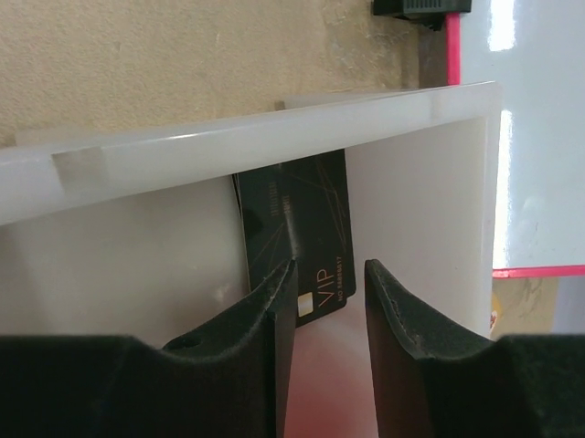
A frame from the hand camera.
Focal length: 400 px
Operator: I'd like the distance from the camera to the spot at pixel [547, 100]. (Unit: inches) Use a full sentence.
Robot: The camera is separated from the spot at pixel [547, 100] by 6.8 in.
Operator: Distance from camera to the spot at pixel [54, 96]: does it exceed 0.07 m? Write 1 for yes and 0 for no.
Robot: 1
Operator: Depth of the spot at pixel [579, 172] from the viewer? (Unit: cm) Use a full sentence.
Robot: The depth of the spot at pixel [579, 172] is 17.7 cm.
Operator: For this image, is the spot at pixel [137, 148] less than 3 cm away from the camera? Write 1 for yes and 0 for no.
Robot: 0
